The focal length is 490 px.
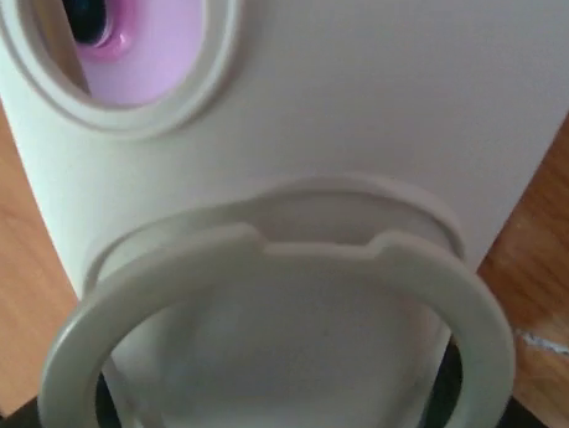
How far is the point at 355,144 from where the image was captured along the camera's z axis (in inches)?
2.17

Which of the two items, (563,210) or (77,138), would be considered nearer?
(77,138)

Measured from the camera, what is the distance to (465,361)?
0.065 m

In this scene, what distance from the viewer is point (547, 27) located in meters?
0.053

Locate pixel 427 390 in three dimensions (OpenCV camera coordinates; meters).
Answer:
(0.021, 0.026, 0.073)

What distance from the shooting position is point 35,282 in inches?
6.71

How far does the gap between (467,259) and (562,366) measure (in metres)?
0.036

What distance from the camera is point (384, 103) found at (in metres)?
0.054

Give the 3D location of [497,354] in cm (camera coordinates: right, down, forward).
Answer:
(2.7, 1.8, 6.3)

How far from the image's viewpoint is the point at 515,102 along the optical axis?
0.057 metres

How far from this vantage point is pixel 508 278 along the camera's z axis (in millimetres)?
84

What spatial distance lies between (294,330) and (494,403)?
2.9 centimetres

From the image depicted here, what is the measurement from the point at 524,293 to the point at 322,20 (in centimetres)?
6.0

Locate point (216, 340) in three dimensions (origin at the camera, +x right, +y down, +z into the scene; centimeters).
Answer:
(-0.9, 1.7, 6.4)

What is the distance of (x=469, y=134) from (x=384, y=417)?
0.043 metres

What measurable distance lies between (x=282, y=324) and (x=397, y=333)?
0.052 feet

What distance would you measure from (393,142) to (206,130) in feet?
0.070

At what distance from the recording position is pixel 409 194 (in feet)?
0.194

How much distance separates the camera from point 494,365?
0.064 meters
